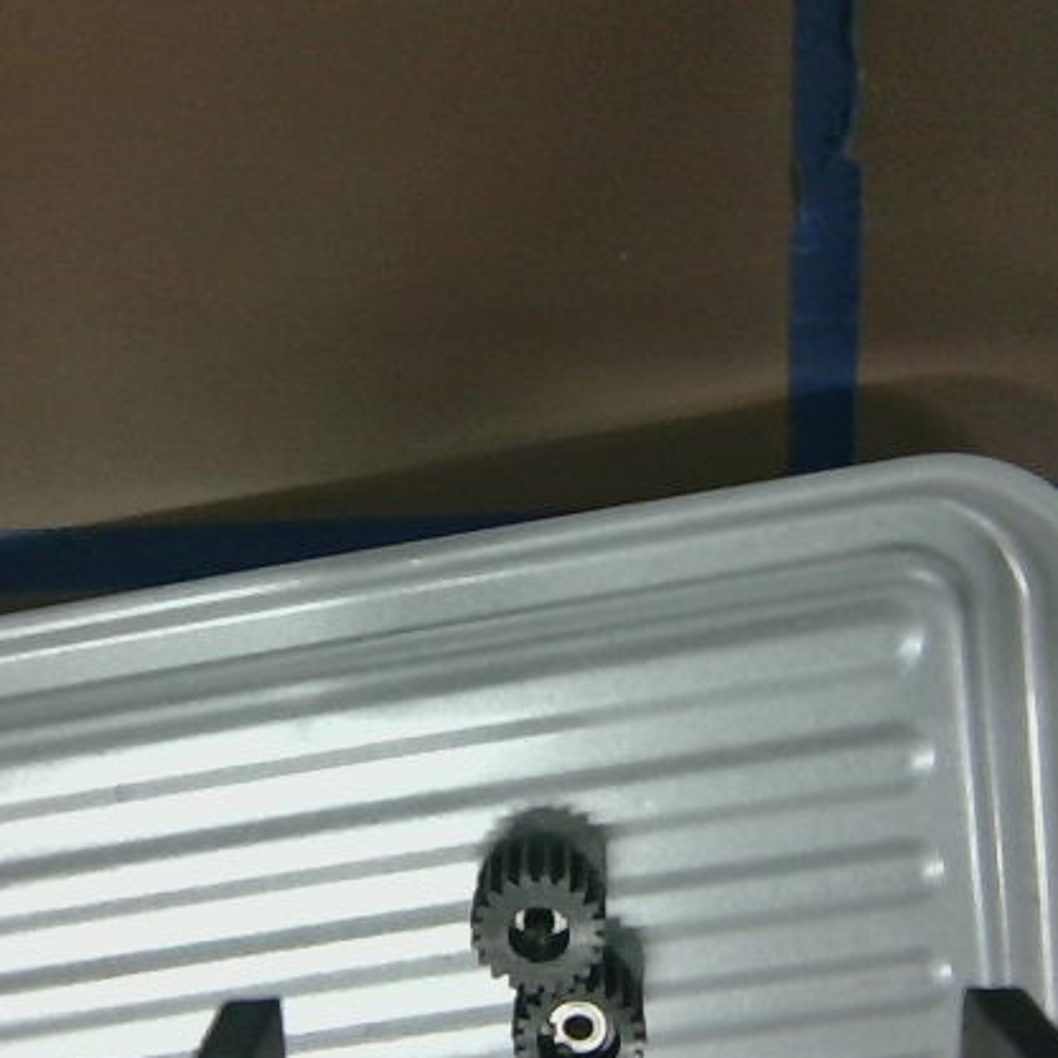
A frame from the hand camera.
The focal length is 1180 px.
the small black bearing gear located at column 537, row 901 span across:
21 millimeters
